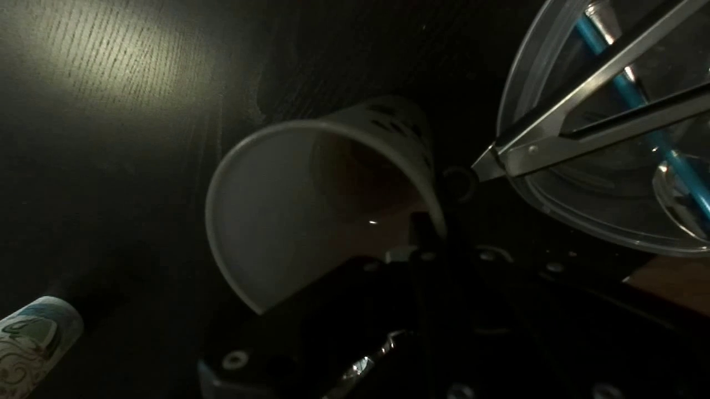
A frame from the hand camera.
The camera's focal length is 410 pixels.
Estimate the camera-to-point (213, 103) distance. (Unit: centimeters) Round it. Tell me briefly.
32 cm from the camera.

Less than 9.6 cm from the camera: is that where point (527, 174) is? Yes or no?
no

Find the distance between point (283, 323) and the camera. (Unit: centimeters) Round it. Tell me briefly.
10 cm from the camera.

